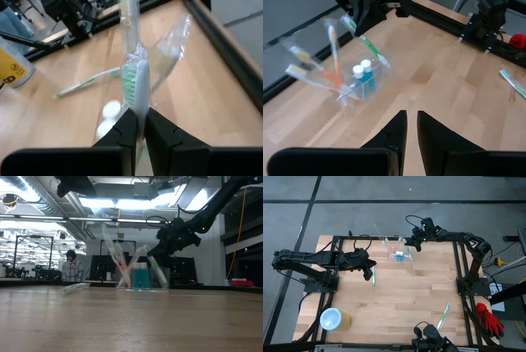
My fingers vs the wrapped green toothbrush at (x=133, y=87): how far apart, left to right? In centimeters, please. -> 0.6 to the left
